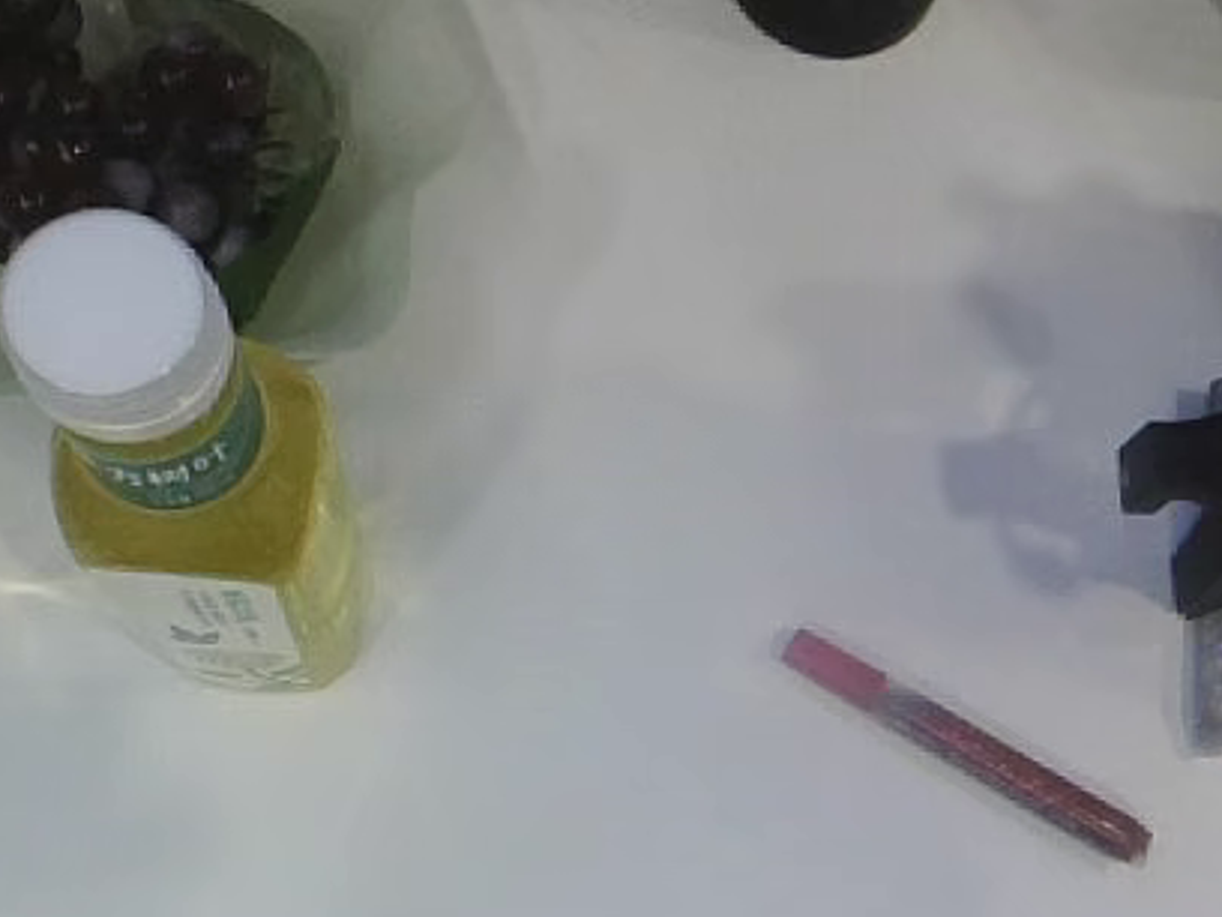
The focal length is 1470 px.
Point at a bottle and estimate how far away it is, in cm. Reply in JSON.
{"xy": [205, 519], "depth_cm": 33.2}
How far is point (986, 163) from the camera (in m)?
0.53
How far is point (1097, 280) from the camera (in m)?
0.52
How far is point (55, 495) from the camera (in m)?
0.34
